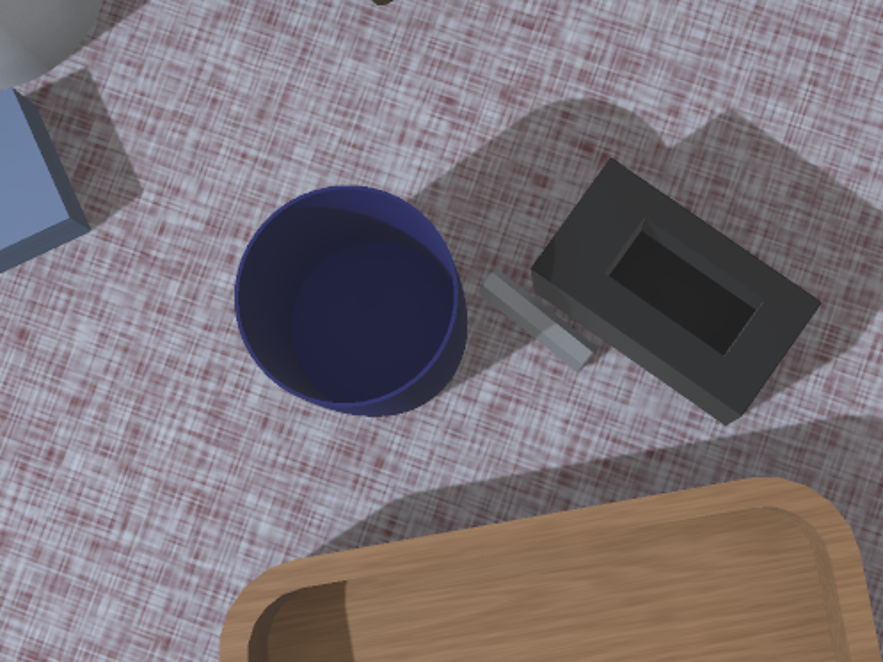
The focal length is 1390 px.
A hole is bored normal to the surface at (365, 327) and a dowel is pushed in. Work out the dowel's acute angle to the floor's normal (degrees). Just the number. 0
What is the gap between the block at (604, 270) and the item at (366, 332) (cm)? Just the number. 2.0
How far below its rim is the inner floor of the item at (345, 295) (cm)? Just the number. 6.0
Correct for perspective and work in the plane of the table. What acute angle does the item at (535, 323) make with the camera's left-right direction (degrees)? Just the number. 39
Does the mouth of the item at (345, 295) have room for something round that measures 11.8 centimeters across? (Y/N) N
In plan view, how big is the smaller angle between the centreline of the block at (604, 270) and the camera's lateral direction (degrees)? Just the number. 36
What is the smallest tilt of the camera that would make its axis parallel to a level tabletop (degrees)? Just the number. 81
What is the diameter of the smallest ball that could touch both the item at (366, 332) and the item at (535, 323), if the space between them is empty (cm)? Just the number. 0.5
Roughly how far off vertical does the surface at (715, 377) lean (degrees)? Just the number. 90
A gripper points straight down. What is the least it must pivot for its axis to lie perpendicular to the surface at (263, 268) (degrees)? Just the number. 89
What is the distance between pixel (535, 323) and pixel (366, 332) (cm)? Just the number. 5.1
